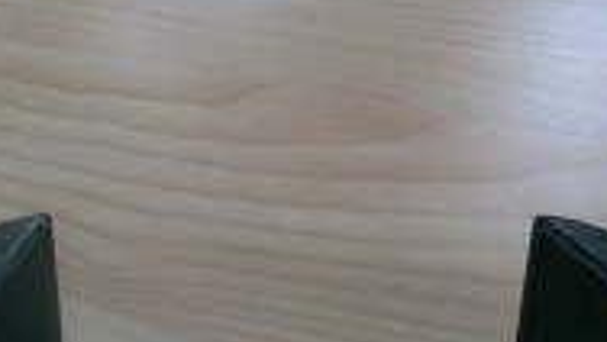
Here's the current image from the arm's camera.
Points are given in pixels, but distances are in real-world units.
Q: Between the point at (x=353, y=169) and the point at (x=101, y=301), what's the distance? Reply in plain English.
A: Just about 6.9 cm.
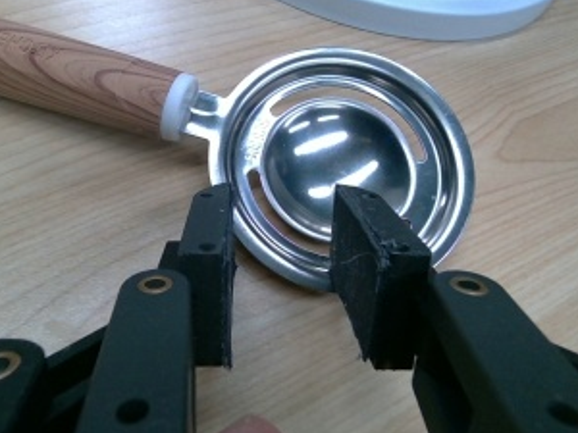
Q: Between the point at (x=58, y=133) and the point at (x=498, y=206), what's the distance? Reply in plain English.
A: Just about 13.8 cm.
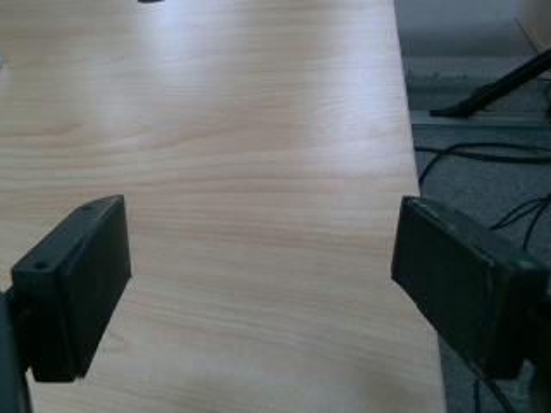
Q: Between the point at (x=266, y=23) and the point at (x=529, y=186), what's the distance? Reply in plain English.
A: Just about 105.1 cm.
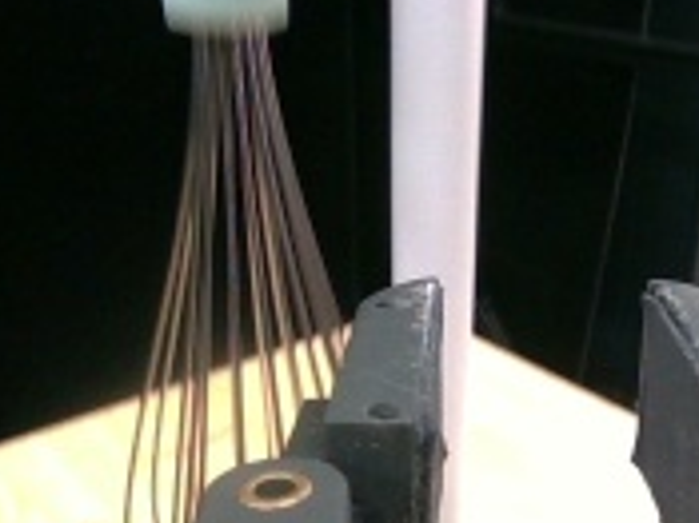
Q: Between the point at (x=17, y=489) and the point at (x=601, y=73), what's the distance? Reply in plain English.
A: Just about 114.6 cm.
